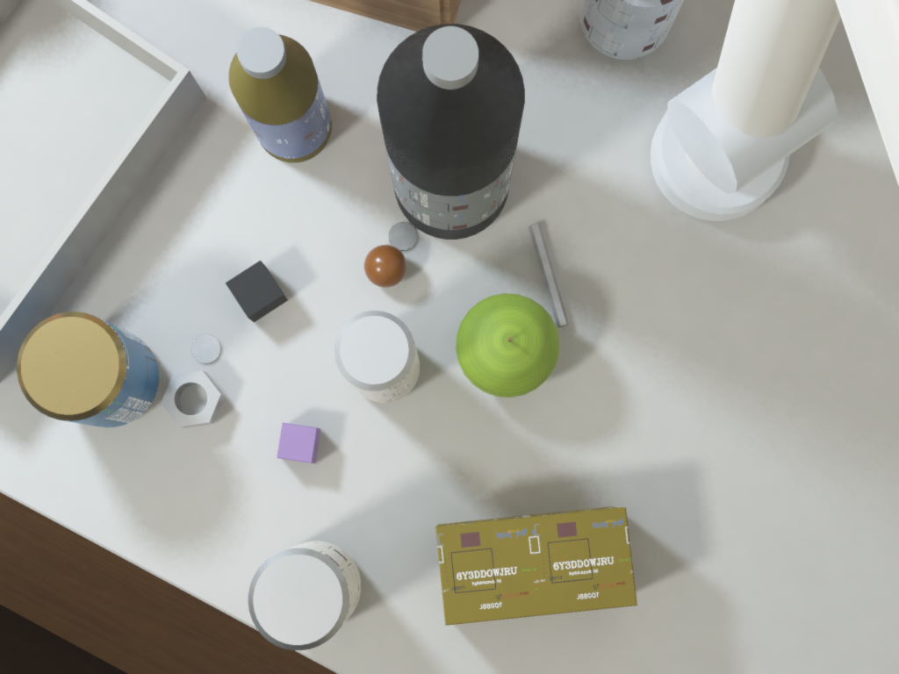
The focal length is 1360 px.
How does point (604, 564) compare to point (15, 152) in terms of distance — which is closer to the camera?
point (604, 564)

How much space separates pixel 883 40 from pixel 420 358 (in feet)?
1.65

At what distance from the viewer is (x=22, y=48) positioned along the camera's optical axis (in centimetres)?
104.5

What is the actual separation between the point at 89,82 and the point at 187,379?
0.805ft

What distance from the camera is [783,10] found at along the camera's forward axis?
70.6cm

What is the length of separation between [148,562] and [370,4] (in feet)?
1.47

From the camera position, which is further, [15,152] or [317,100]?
[15,152]

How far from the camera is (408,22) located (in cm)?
103.2

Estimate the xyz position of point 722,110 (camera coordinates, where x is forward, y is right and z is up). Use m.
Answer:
(0.868, 0.174, 0.145)

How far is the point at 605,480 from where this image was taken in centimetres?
101.0

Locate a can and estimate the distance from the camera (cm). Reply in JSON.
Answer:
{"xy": [304, 595], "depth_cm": 88.2}

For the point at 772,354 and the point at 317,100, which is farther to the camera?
the point at 772,354

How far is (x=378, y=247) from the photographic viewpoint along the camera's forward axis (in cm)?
100.6

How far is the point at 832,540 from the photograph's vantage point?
1.00 m

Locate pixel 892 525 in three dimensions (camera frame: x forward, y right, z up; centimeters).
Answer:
(100.6, 32.8, -13.9)

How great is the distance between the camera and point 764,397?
1.02 meters

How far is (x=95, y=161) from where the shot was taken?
3.397 ft

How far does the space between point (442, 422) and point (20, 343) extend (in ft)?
1.04
